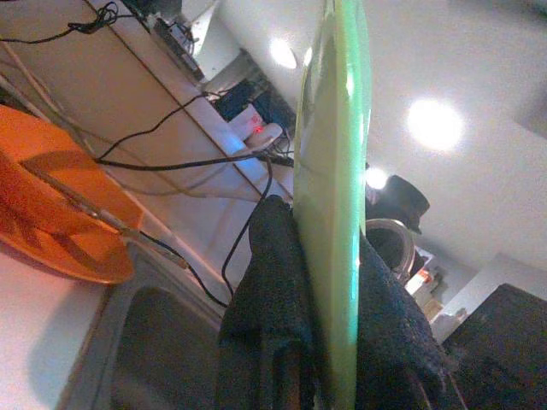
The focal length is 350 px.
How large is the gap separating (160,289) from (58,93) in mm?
319

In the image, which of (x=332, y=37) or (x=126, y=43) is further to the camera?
(x=126, y=43)

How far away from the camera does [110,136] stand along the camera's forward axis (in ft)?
1.696

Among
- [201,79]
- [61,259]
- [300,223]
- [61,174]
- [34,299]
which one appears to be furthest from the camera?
[201,79]

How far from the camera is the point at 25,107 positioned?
1.544ft

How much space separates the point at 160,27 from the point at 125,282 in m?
0.348

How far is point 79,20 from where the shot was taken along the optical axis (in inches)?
18.63

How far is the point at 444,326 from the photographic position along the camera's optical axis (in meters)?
0.707

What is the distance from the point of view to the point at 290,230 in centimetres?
8.0

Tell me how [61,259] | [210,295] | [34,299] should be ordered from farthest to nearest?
[210,295], [61,259], [34,299]

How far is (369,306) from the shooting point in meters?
0.062

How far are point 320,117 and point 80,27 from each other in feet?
1.592

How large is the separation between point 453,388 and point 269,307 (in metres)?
0.033

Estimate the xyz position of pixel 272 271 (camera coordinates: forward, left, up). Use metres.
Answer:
(0.067, 0.001, -0.011)

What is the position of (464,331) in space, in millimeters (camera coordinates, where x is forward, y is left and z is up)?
(655, -358, -227)

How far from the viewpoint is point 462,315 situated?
716mm

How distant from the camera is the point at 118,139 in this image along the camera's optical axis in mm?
521

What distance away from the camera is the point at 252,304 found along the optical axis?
6.4 centimetres

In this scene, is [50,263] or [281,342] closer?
[281,342]

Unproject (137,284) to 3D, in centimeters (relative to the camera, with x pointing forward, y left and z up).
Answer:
(44.6, 18.0, -9.4)

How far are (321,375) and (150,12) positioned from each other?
585 millimetres

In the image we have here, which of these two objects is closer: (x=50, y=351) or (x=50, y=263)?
(x=50, y=351)

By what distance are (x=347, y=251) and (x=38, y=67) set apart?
1.897 ft
